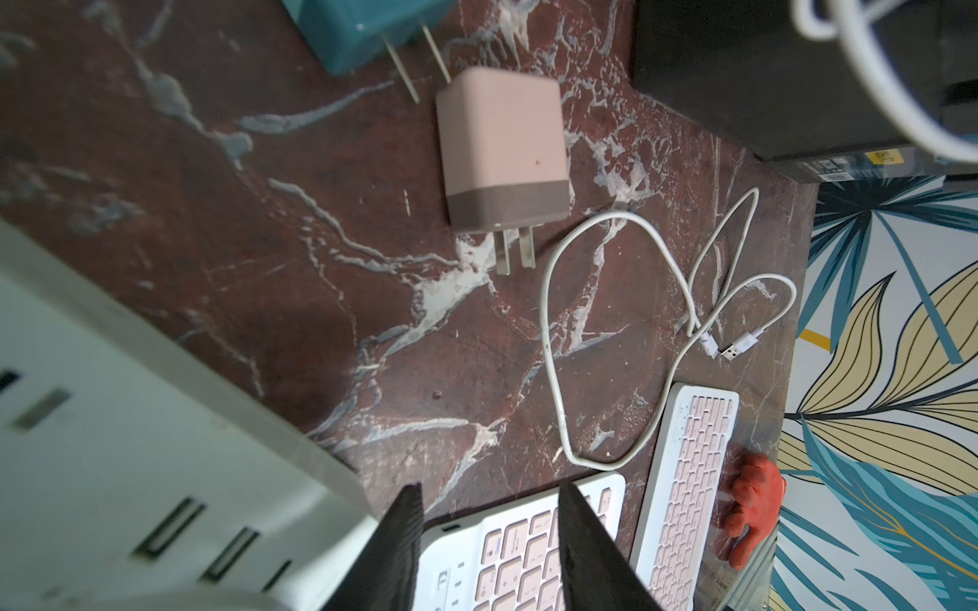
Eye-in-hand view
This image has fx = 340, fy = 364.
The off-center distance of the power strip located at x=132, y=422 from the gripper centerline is 6.9 cm to the left.
